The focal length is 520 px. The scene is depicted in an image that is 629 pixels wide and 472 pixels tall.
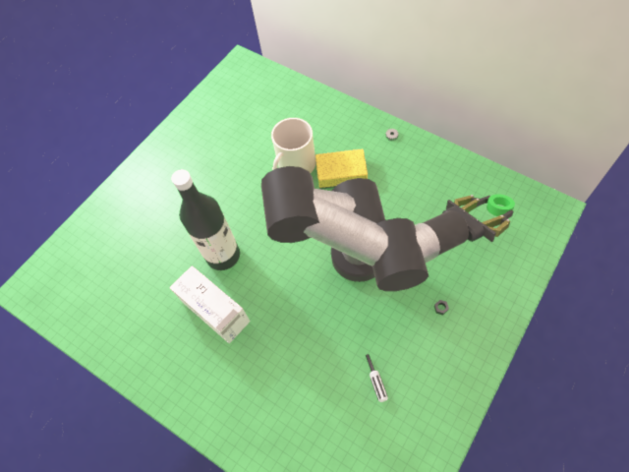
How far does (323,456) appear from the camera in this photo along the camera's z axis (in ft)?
3.07

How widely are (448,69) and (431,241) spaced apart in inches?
20.18

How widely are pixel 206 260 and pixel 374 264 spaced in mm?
390

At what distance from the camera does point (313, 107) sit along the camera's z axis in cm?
131.5

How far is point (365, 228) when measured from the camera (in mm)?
863

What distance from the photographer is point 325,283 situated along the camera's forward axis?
42.97 inches

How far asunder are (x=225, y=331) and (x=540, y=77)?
32.49 inches

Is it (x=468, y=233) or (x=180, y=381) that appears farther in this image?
(x=180, y=381)

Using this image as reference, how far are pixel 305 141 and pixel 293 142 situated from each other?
31mm

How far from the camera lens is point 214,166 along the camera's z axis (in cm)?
125.2

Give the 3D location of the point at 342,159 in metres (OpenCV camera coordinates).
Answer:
(0.065, -0.175, 1.186)

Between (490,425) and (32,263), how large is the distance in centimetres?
130.5

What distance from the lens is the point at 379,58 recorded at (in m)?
1.30

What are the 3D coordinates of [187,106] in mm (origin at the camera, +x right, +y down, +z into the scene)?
(-325, -331, 1346)

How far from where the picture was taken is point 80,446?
5.263 ft

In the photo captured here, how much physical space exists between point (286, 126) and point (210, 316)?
1.516ft

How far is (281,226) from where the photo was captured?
84.6 centimetres

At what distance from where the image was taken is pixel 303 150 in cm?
113.6

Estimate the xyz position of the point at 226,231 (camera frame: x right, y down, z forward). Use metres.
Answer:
(-0.172, -0.009, 1.027)
